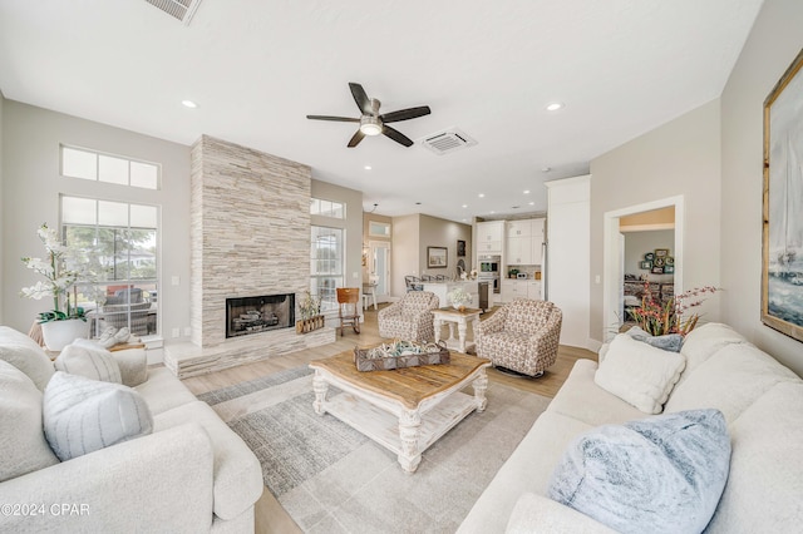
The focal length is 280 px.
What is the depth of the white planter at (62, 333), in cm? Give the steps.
Endpoints: (42, 338), (89, 332)
Real size: about 37.1 cm
Size in the image = sqrt((89 - 42)^2 + (338 - 332)^2) = 47 px
Depth = focal length * real size / size in the image = 280 * 37.1 / 47 = 221.0 cm
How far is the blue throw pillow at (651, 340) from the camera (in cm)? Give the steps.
Endpoints: (624, 332), (683, 343)
Real size: about 40.1 cm
Size in the image = sqrt((683 - 624)^2 + (343 - 332)^2) = 60 px
Depth = focal length * real size / size in the image = 280 * 40.1 / 60 = 187.1 cm
